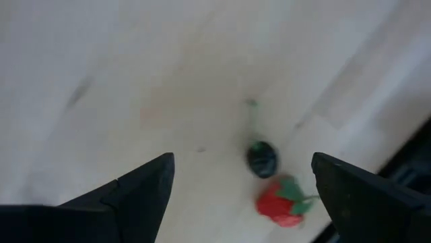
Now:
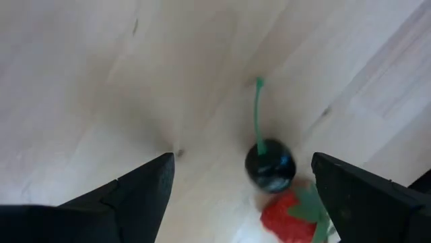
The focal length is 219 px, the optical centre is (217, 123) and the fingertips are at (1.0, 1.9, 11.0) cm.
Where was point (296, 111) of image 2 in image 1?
[278, 123]
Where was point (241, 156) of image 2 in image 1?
[241, 155]
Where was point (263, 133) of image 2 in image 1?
[257, 137]
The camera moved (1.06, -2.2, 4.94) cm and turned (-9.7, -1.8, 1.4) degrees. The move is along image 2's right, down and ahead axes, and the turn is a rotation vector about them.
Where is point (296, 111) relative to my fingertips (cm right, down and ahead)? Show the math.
Match in image 1: (278, 123)
Lens distortion: small
With the camera's turn undone = (278, 123) rotated by (9.7, 1.8, -1.4) degrees = (286, 84)
Disparity in y = 84 - 111 = -27 px
Pixels from centre = 84 - 123 = -39 px
Depth = (focal length × move down - pixels from centre × move ahead) / disparity = (219 × (-2.2) - (-39) × 4.94) / (-27) = (-481.8 - (-192.66)) / (-27) = -289.14 / (-27) = 10.7 cm
Right of the camera = (x - centre x) × depth / focal length = (296 - 217) × 10.7 / 219 = 3.9 cm
Down from the camera = (y - centre y) × depth / focal length = (111 - 123) × 10.7 / 219 = -0.6 cm
From the fingertips = (right, down, depth) - fingertips = (3.9, -0.6, 10.7) - (1.0, 1.9, 11.0) = (2.9, -2.5, -0.3) cm
Would the fingertips close on that exact spot? no
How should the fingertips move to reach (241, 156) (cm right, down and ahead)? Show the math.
Match in image 1: (241, 155)
Lens distortion: small
With the camera's turn undone = (241, 155) rotated by (9.7, 1.8, -1.4) degrees = (248, 117)
Disparity in y = 117 - 156 = -39 px
Pixels from centre = 117 - 123 = -6 px
Depth = (focal length × move down - pixels from centre × move ahead) / disparity = (219 × (-2.2) - (-6) × 4.94) / (-39) = (-481.8 - (-29.64)) / (-39) = -452.16 / (-39) = 11.6 cm
Right of the camera = (x - centre x) × depth / focal length = (241 - 217) × 11.6 / 219 = 1.3 cm
Down from the camera = (y - centre y) × depth / focal length = (156 - 123) × 11.6 / 219 = 1.7 cm
From the fingertips = (right, down, depth) - fingertips = (1.3, 1.7, 11.6) - (1.0, 1.9, 11.0) = (0.3, -0.2, 0.6) cm
Would the fingertips close on that exact spot? maybe
